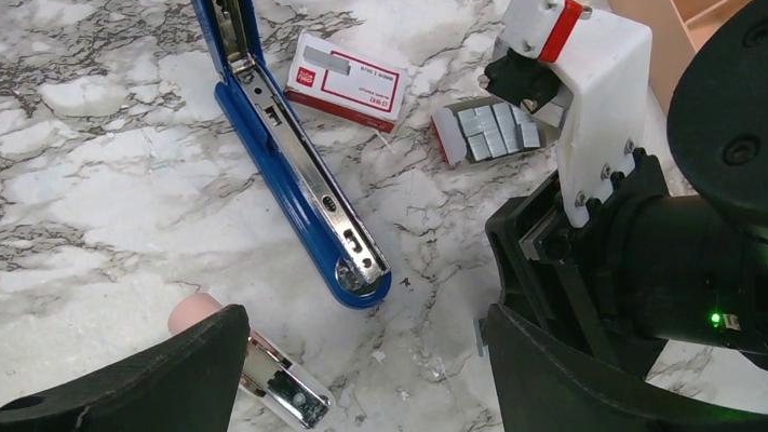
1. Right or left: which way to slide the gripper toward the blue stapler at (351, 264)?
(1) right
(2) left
2
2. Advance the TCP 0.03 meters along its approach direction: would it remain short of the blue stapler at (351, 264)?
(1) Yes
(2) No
1
